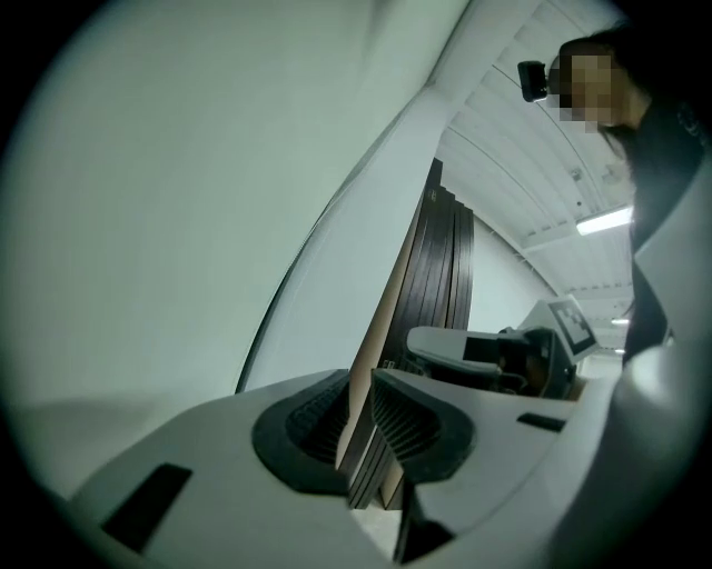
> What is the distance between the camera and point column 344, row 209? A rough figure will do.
It's about 46 centimetres away.
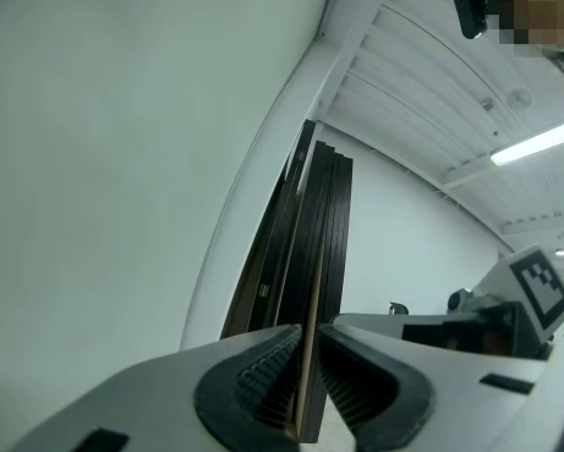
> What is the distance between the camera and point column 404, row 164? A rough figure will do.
It's about 201 centimetres away.
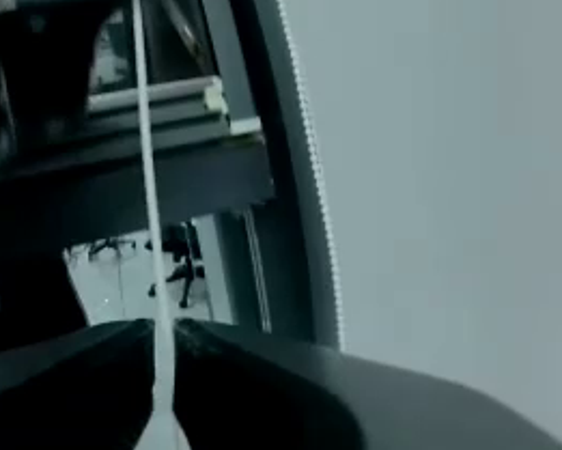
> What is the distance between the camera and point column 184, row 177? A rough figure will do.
It's about 30 centimetres away.
